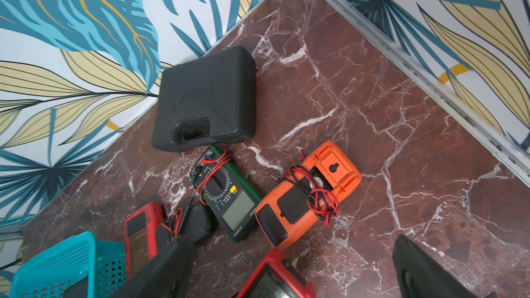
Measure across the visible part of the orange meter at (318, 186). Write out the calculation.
Physical span: about 17.2 cm
Edge pixels: (264, 234), (350, 160)
Span in the image = sqrt((350 - 264)^2 + (234 - 160)^2) = 113 px
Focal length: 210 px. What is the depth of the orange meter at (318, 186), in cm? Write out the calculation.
Depth = focal length * physical span / span in the image = 210 * 17.2 / 113 = 32.0 cm
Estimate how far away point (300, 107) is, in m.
0.419
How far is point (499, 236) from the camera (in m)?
0.269
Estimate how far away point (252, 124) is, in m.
0.426
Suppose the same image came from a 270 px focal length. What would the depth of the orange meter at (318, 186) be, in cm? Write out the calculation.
Depth = focal length * physical span / span in the image = 270 * 17.2 / 113 = 41.1 cm
